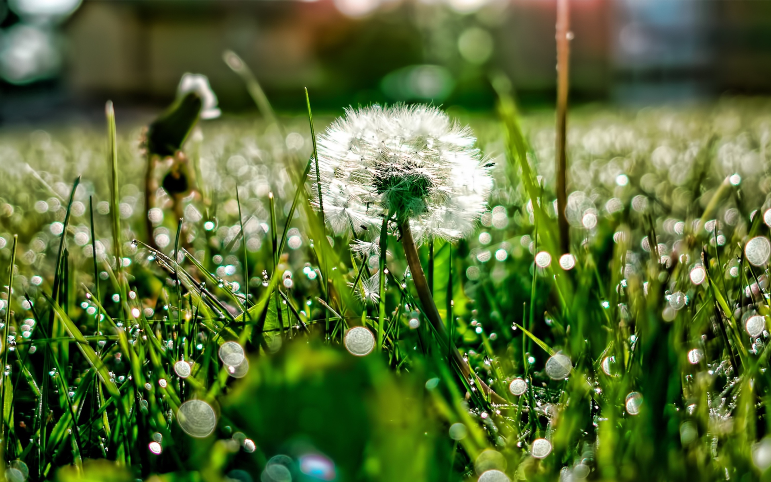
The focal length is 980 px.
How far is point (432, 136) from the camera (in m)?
0.250
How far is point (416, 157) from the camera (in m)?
0.242
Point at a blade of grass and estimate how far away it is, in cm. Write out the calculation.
Location: (114, 201)
Opposite edges: (108, 100), (126, 318)
Apparent span = √((126 - 108)² + (318 - 100)²) = 219 px
Actual span ≈ 6.0 cm
Distance from the camera = focal length × actual span / apparent span = 980 × 6.0 / 219 = 26.8 cm
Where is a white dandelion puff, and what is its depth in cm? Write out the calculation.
Location: (401, 173)
Opposite edges: (313, 165), (492, 183)
Apparent span = √((492 - 313)² + (183 - 165)²) = 180 px
Actual span ≈ 4.6 cm
Distance from the camera = focal length × actual span / apparent span = 980 × 4.6 / 180 = 25.0 cm
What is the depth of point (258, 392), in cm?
18.7
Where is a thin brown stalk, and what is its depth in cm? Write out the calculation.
Location: (433, 306)
Opposite edges: (398, 226), (494, 402)
Apparent span = √((494 - 398)² + (402 - 226)²) = 200 px
Actual span ≈ 4.9 cm
Distance from the camera = focal length × actual span / apparent span = 980 × 4.9 / 200 = 24.0 cm
